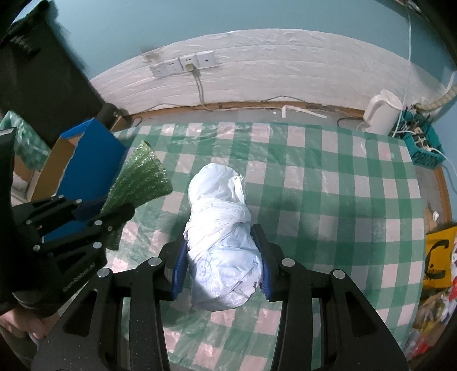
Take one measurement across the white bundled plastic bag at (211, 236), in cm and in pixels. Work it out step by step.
Physical size ≈ 3.4 cm
Edge pixels: (187, 240), (249, 232)
Apparent size = √((249 − 187)² + (240 − 232)²) = 63 px
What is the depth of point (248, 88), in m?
0.73
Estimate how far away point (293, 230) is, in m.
0.22
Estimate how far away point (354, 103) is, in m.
0.61
